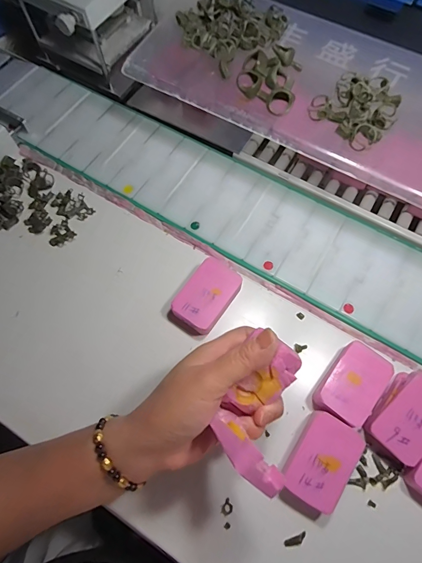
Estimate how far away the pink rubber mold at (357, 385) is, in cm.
33.5
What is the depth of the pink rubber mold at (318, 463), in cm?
30.8
